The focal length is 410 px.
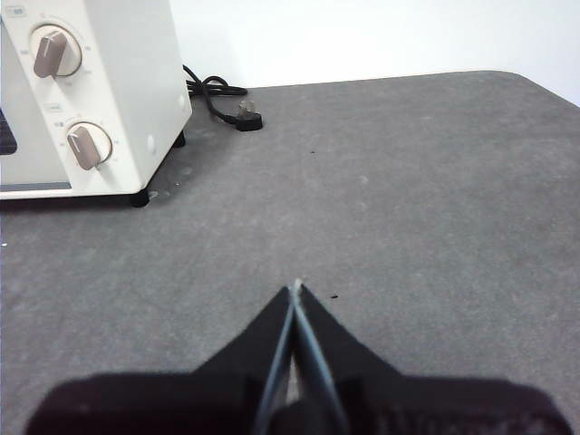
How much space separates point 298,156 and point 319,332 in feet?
1.327

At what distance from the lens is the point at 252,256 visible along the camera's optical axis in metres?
0.335

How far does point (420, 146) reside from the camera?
0.493m

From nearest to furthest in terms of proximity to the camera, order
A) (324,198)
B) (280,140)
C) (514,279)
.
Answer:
1. (514,279)
2. (324,198)
3. (280,140)

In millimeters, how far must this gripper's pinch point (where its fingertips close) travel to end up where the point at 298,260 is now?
193

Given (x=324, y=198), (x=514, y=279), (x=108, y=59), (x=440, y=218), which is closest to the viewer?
(x=514, y=279)

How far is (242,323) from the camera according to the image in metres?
0.275

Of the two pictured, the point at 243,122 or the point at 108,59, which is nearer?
the point at 108,59

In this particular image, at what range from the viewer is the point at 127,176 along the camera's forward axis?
366 millimetres

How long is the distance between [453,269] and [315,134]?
292 millimetres

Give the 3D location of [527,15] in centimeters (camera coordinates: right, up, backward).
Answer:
(37.8, 32.9, -67.1)

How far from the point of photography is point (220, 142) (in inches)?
21.09

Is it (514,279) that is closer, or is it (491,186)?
(514,279)

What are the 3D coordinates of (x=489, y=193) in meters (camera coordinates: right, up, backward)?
(0.185, 0.022, -0.395)

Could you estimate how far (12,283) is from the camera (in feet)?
1.050

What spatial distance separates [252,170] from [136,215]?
13.5 cm

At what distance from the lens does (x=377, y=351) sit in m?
0.251

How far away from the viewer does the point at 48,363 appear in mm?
255

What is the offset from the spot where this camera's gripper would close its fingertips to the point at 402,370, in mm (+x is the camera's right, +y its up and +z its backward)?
(62, -64, -105)

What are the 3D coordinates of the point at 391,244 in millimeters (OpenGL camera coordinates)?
(78, -23, -338)

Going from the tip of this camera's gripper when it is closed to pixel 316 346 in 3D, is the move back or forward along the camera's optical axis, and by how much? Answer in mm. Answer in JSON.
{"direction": "back", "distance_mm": 44}

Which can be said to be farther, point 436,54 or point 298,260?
point 436,54

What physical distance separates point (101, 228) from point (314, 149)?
0.840 ft

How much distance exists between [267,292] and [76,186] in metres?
0.209

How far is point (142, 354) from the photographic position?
258 mm

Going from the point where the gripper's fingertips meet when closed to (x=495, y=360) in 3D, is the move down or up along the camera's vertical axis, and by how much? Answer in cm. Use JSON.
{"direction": "down", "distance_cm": 5.9}

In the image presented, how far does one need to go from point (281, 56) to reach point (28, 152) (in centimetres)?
46.1
